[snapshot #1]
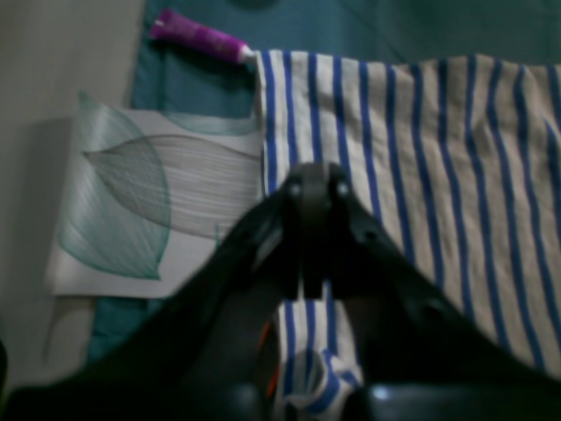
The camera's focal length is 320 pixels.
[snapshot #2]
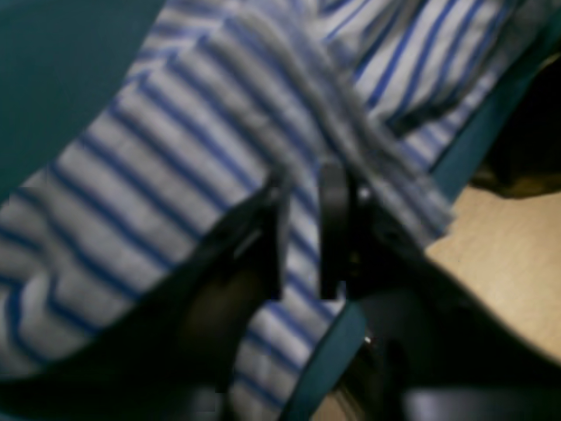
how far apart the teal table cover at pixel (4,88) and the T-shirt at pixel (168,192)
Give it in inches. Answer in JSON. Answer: {"estimate_in": 4.0}
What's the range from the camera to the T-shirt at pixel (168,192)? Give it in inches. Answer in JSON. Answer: {"estimate_in": 6.9}
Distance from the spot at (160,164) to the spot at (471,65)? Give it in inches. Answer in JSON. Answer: {"estimate_in": 7.6}
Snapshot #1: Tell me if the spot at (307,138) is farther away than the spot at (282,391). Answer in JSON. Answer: {"estimate": true}
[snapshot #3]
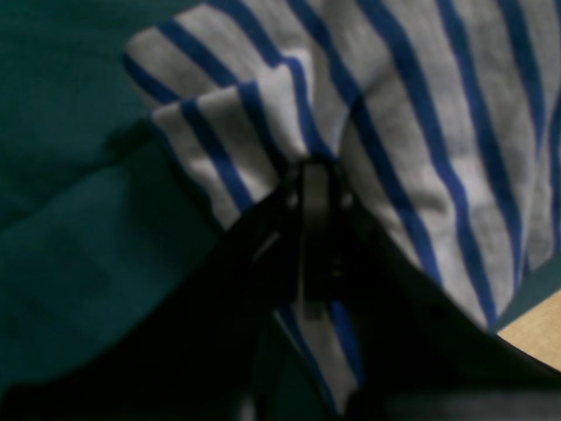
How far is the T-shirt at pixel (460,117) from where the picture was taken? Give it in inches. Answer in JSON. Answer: {"estimate_in": 4.7}
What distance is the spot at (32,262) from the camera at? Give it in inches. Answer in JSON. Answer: {"estimate_in": 5.5}
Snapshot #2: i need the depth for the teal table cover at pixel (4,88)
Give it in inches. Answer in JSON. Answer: {"estimate_in": 7.1}
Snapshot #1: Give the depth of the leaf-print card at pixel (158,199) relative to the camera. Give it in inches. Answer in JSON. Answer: {"estimate_in": 8.4}
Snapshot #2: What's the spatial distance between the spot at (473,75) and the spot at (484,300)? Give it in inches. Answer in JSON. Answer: {"estimate_in": 41.4}
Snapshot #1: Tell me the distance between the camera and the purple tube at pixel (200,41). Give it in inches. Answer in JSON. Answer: {"estimate_in": 8.9}
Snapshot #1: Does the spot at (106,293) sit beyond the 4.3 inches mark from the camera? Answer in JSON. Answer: {"estimate": true}
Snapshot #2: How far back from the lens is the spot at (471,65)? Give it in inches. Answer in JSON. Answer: {"estimate_in": 7.3}
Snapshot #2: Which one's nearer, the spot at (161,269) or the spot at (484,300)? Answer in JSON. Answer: {"estimate": "spot at (161,269)"}
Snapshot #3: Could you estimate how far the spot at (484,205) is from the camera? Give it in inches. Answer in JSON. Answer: {"estimate_in": 4.8}
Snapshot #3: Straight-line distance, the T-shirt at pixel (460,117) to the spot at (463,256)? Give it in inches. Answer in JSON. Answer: {"estimate_in": 2.2}
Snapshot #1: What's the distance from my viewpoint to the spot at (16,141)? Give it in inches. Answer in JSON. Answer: {"estimate_in": 9.1}
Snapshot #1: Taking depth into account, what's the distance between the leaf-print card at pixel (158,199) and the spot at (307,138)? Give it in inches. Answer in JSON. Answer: {"estimate_in": 4.1}
